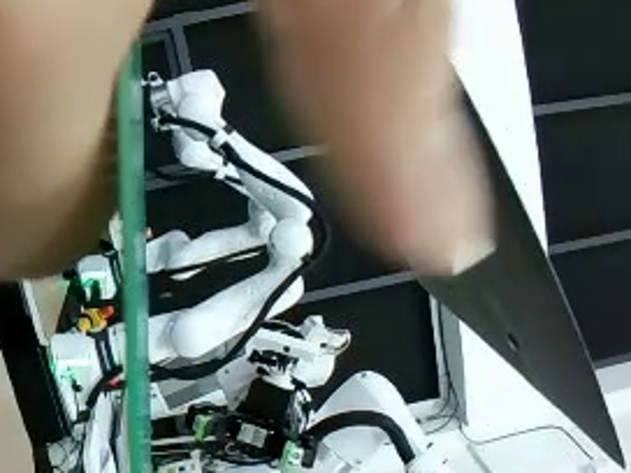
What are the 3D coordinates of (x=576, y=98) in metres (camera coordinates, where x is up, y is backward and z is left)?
(0.861, -4.949, -1.600)

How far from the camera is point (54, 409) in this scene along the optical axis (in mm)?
1728

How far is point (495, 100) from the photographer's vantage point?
466.3 cm

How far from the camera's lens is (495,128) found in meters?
4.705

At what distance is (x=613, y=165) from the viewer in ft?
16.751

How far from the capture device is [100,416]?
2.112 m

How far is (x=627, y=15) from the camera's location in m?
4.873

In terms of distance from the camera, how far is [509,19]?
4.561m

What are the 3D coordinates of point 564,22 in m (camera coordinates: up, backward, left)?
(1.296, -4.812, -1.512)

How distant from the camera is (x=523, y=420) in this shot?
5116 millimetres

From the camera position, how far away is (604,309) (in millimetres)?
5357
